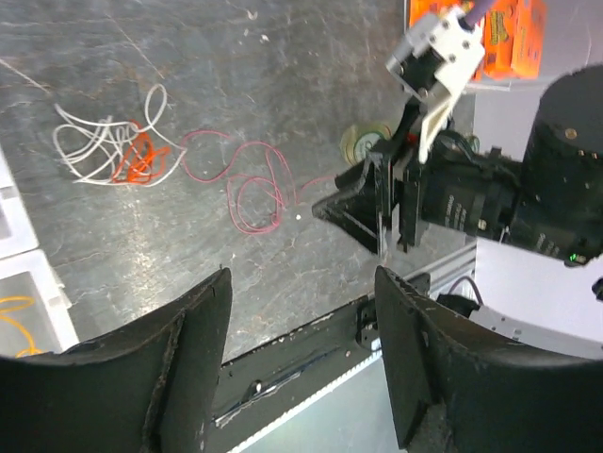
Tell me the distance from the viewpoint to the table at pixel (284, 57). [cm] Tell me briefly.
Maybe 40.6cm.

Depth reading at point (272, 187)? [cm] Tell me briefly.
Maybe 42.7cm.

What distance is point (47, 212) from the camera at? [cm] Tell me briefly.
About 28.6cm from the camera.

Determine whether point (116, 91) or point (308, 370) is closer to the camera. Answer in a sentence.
It looks like point (116, 91) is nearer.

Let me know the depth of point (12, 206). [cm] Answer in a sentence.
Point (12, 206) sits about 20.9cm away.

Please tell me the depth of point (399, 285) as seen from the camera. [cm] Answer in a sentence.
Point (399, 285) sits about 12.0cm away.

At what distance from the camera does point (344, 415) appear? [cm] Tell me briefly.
59.9cm, roughly.

